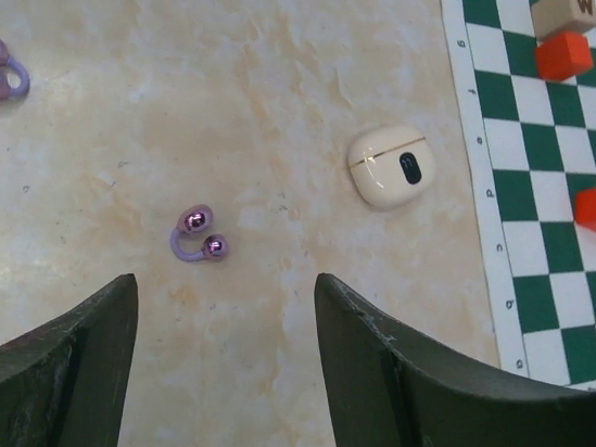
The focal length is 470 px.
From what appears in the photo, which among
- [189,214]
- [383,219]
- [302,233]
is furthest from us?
[383,219]

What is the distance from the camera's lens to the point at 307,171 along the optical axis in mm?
272

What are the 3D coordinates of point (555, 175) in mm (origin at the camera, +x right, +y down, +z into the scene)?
(188, -36, 370)

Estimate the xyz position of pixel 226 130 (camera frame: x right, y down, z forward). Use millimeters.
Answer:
(-39, -50, 253)

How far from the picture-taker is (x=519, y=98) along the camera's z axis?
0.370 metres

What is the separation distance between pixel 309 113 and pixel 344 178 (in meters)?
0.044

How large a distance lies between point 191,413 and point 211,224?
93 millimetres

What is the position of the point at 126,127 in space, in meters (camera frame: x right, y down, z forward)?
(-0.086, -0.048, 0.228)

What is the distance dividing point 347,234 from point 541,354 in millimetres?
161

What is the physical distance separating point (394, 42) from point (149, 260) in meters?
0.220

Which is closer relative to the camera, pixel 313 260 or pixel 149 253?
pixel 149 253

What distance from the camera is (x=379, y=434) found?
0.095 m

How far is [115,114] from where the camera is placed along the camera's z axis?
0.226 meters

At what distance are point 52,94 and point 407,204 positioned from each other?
0.693 ft

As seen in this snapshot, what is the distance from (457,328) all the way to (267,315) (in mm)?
127

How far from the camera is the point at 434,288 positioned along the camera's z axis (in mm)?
298

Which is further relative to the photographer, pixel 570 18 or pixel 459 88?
pixel 570 18

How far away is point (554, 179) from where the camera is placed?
369 mm

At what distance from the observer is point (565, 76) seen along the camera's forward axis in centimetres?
38.4

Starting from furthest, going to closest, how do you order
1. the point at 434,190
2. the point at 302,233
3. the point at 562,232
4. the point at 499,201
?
the point at 562,232, the point at 499,201, the point at 434,190, the point at 302,233

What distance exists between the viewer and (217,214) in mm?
242

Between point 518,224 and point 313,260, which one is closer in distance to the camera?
point 313,260

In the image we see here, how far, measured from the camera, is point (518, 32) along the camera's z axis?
1.262ft
